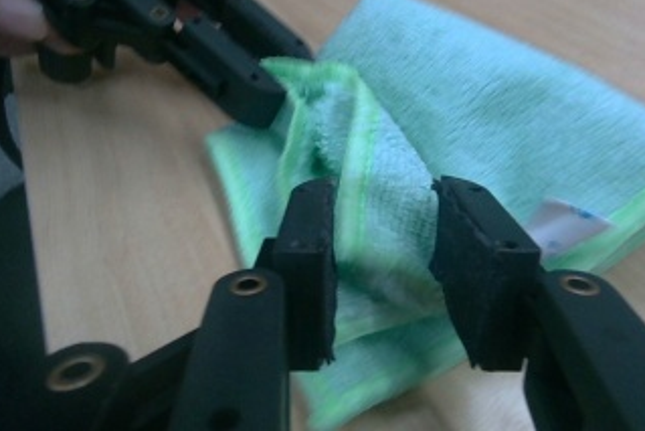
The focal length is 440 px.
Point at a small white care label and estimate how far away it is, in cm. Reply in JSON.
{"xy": [563, 223], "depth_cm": 10.1}
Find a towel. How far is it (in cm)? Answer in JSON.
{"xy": [429, 100], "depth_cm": 14.2}
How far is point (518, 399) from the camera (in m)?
0.11
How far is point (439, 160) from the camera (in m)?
0.14
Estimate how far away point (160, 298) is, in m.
0.14
